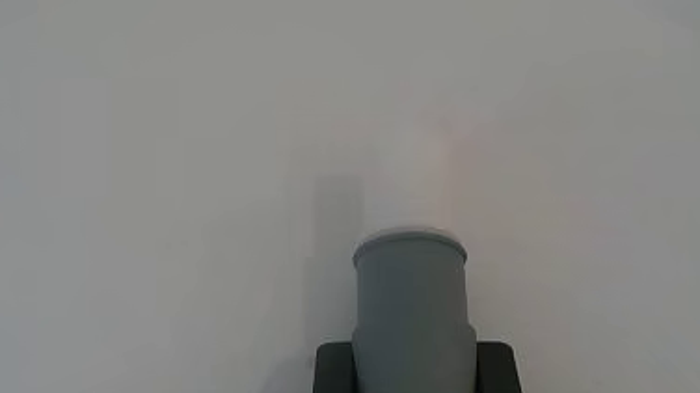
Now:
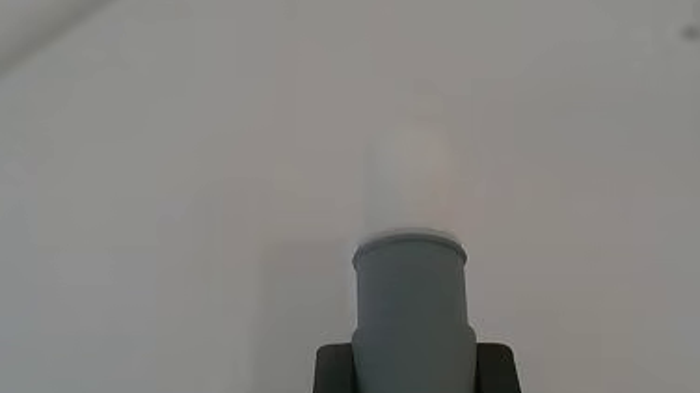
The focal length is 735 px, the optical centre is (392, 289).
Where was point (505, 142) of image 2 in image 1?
[457, 54]
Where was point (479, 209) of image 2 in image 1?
[423, 124]
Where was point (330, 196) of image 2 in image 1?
[251, 96]
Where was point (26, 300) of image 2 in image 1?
out of view
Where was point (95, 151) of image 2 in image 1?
out of view
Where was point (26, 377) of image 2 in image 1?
out of view
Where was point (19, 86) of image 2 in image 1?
out of view
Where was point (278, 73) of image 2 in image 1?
out of view
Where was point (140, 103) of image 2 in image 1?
out of view
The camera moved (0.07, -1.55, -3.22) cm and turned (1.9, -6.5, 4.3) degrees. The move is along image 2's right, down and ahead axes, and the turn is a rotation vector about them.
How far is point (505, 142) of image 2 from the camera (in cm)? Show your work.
Same point in image 1: (457, 54)
Lens distortion: small
Without the rotation = (457, 54) rotated by (-1.9, 6.5, -4.3) degrees = (524, 70)
Shift in y = 70 − 142 = -72 px
Pixels from centre = 70 − 289 = -219 px
Depth = (focal length × move down − pixels from centre × move ahead) / shift = (735 × (-1.55) − (-219) × (-3.22)) / (-72) = (-1139.25 − 705.18) / (-72) = -1844.43 / (-72) = 25.6 cm
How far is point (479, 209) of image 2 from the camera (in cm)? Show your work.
Same point in image 1: (423, 124)
Lens distortion: small
Without the rotation = (423, 124) rotated by (-1.9, 6.5, -4.3) degrees = (495, 143)
Shift in y = 143 − 209 = -66 px
Pixels from centre = 143 − 289 = -146 px
Depth = (focal length × move down − pixels from centre × move ahead) / shift = (735 × (-1.55) − (-146) × (-3.22)) / (-66) = (-1139.25 − 470.12) / (-66) = -1609.37 / (-66) = 24.4 cm
